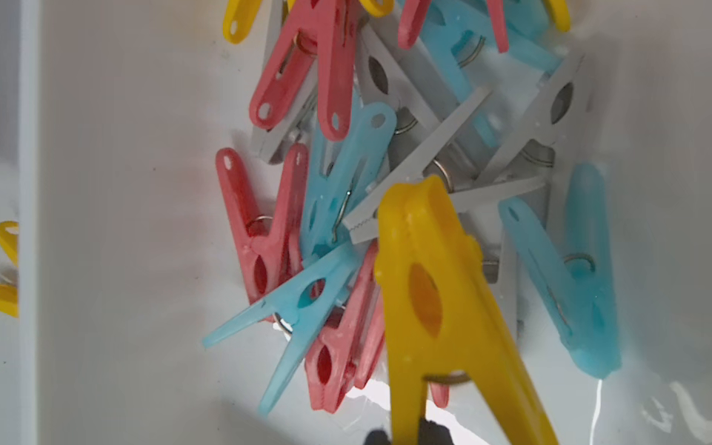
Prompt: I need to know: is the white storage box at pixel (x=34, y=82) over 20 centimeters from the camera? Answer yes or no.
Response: no

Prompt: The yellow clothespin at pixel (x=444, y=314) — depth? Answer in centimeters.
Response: 8.7 centimeters

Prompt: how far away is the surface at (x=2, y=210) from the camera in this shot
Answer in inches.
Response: 7.6 inches

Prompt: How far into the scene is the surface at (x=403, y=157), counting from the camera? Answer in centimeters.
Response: 14.9 centimeters

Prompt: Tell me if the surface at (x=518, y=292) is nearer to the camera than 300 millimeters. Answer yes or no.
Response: yes

